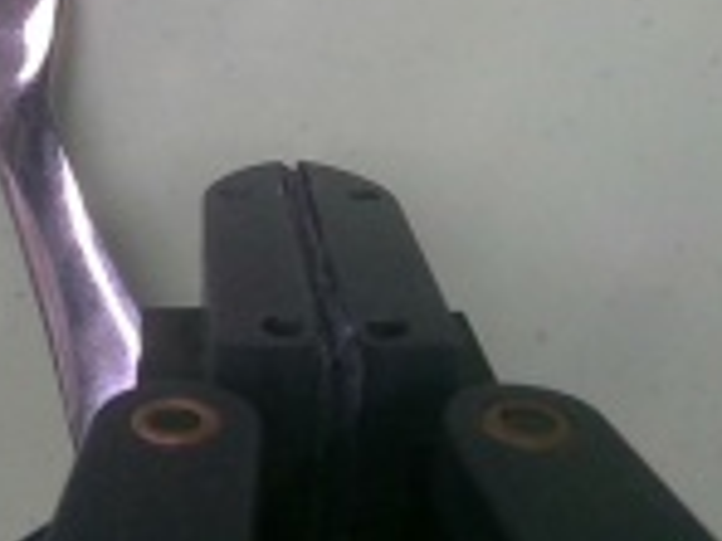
In this image, the depth of the fork stem at (51, 216) is roughly 0.114 meters.
The segment joining pixel (260, 231) and the fork stem at (51, 216) has a length of 0.036 meters.
Of pixel (563, 319) and pixel (285, 338), the more remote from the camera is pixel (563, 319).
Measured from the camera, pixel (534, 431) is 0.072 meters away.
The estimated depth of pixel (260, 231) from the camera is 0.088 meters.
The vector from pixel (563, 319) to pixel (602, 51) has a length of 0.030 meters.
The estimated depth of pixel (602, 51) from the camera is 0.119 meters.
